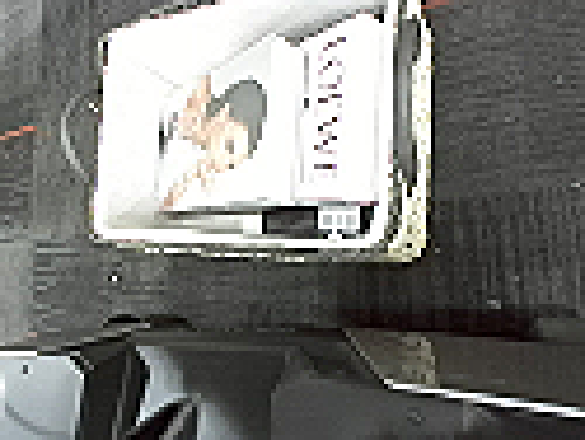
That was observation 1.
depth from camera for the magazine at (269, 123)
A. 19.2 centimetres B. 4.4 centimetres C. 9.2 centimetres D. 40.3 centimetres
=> D
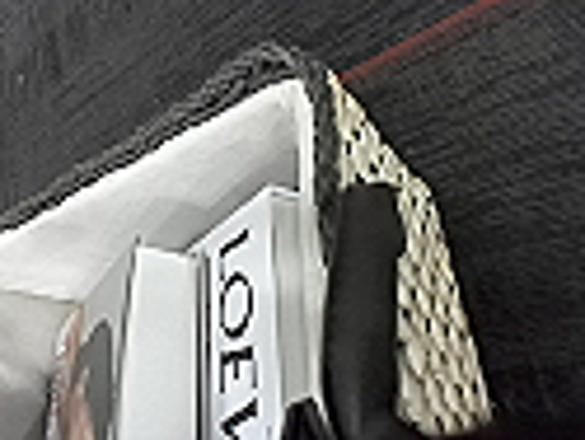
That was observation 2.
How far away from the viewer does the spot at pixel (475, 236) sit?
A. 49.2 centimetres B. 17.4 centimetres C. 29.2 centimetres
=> C
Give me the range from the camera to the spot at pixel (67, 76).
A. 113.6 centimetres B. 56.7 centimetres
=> B
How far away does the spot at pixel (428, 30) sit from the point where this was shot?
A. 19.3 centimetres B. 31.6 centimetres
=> B
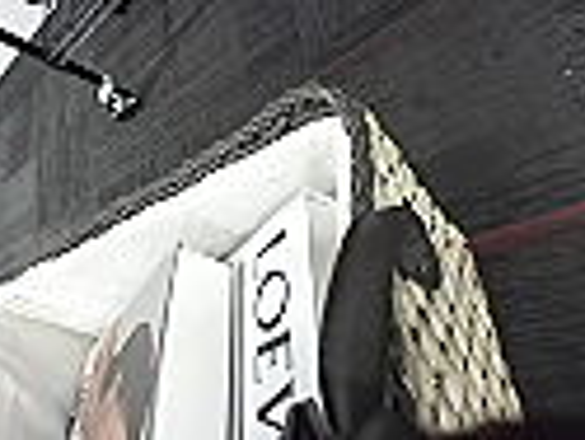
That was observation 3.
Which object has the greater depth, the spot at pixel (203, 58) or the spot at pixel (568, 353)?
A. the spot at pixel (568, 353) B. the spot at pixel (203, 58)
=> B
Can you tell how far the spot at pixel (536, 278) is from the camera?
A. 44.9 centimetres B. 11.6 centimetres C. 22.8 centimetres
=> A
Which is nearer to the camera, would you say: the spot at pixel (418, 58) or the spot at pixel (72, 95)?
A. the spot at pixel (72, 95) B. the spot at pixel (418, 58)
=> B
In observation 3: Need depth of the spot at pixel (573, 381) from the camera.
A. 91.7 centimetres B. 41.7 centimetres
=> B
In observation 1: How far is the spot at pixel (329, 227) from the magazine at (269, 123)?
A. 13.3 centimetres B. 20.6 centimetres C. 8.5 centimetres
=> A
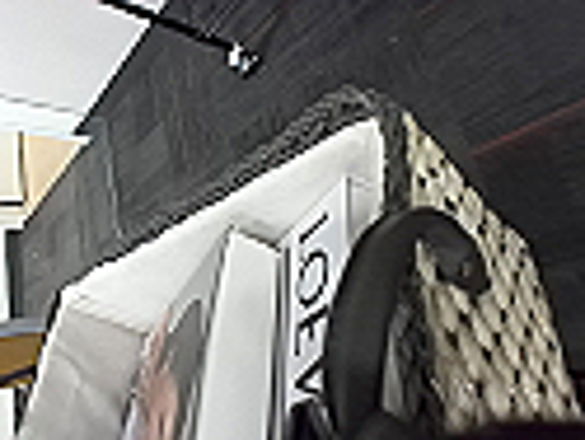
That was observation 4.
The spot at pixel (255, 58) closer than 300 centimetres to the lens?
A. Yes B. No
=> A
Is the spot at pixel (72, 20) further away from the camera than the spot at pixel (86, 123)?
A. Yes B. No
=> B
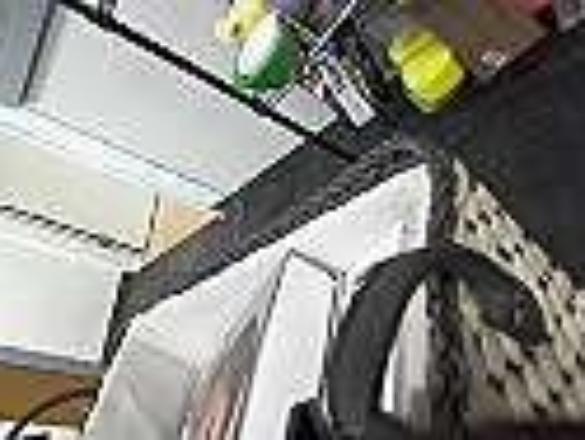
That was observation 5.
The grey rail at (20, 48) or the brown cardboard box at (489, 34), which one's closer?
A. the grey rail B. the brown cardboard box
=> B
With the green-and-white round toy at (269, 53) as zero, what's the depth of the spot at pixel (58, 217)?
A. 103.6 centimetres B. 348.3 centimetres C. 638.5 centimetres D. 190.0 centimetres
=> D
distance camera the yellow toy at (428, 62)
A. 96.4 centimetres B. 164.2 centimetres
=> A
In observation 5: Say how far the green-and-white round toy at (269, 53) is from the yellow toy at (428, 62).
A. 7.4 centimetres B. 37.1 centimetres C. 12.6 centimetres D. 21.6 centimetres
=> B
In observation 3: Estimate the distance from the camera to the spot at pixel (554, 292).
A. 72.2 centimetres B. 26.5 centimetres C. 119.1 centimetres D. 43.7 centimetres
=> D
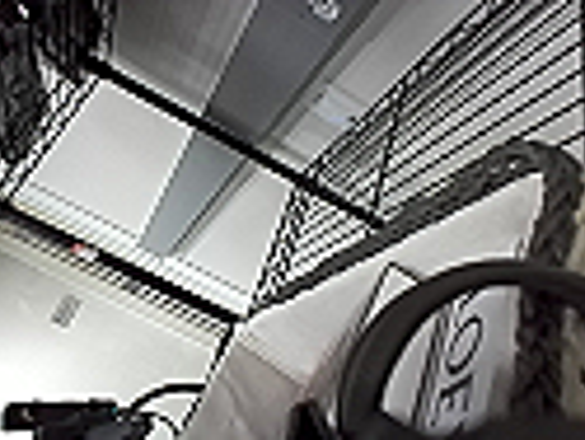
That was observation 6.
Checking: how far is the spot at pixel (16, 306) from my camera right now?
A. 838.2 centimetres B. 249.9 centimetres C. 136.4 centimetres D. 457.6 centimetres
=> B
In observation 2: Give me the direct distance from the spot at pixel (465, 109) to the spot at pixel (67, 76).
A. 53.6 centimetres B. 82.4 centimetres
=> A
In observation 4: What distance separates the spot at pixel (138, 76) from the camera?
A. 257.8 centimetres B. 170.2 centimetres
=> B
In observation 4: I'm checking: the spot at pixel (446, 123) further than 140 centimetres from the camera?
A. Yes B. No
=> B
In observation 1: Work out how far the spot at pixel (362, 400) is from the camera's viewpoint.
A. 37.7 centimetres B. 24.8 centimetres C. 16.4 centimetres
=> B
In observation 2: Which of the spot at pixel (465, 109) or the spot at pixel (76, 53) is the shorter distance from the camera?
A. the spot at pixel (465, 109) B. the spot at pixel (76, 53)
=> A
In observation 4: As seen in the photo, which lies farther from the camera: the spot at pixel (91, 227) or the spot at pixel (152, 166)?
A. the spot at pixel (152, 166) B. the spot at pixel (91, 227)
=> B
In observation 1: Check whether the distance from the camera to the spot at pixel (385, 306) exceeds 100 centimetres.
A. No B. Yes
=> A
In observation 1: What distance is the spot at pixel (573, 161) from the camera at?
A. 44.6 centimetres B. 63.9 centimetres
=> A
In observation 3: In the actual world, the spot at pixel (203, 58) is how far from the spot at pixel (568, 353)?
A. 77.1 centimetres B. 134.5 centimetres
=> A
